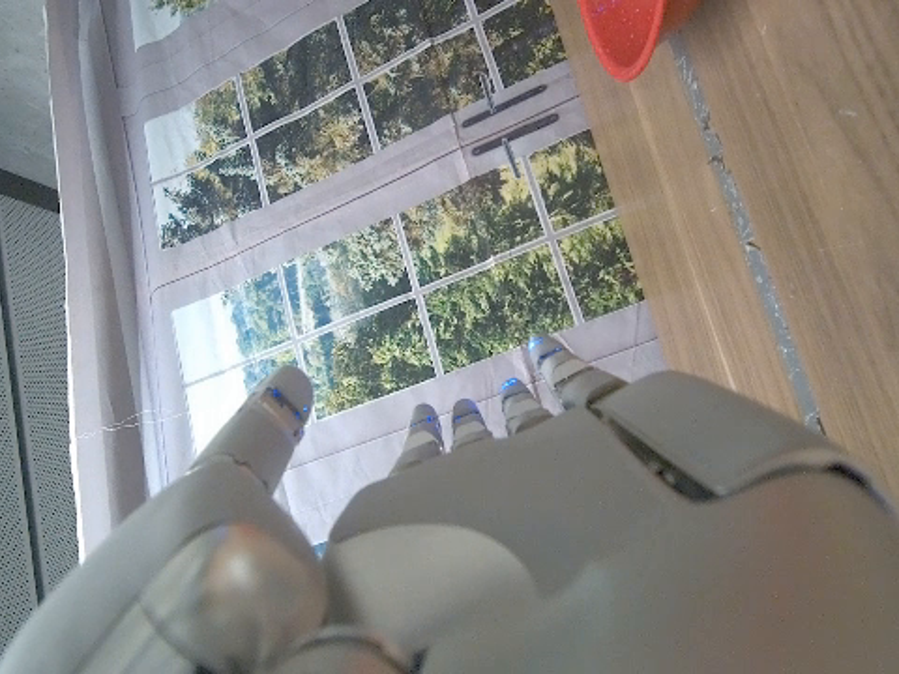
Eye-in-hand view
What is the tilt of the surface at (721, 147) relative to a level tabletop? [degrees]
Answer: 0 degrees
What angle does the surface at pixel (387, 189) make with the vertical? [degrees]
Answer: 1 degree
